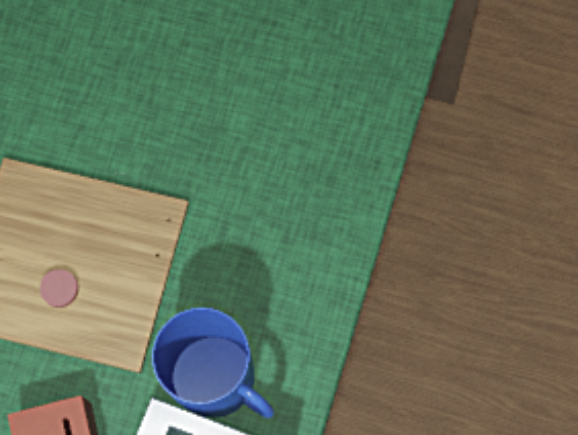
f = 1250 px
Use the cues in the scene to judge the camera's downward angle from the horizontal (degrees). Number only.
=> 73
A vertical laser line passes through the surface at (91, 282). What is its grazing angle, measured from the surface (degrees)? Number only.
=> 90
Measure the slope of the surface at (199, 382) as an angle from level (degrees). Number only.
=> 0
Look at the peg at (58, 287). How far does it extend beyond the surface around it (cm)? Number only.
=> 0.9
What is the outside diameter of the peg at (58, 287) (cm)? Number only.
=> 3.5
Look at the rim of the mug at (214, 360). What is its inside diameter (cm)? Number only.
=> 8.0
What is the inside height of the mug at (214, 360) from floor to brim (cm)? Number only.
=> 10.5
